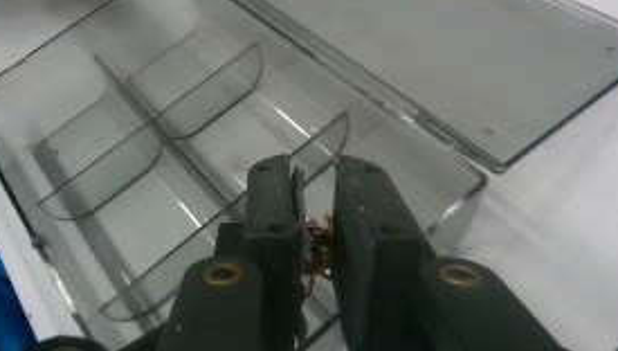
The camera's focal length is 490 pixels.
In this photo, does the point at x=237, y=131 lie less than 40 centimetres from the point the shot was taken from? yes
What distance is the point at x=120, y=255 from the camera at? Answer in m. 0.200 metres
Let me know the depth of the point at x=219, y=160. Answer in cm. 21.9 centimetres
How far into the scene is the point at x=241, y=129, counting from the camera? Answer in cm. 22.7 centimetres
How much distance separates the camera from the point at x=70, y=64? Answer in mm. 226 millimetres
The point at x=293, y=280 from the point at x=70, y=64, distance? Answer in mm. 201 millimetres
